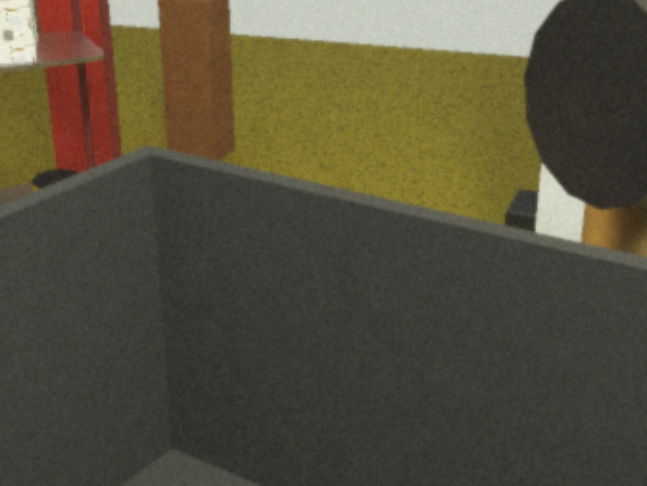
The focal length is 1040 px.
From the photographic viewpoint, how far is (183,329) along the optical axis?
518mm

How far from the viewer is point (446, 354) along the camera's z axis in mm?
434

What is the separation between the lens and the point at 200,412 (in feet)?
1.747

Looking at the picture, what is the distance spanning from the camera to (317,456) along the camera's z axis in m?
0.497
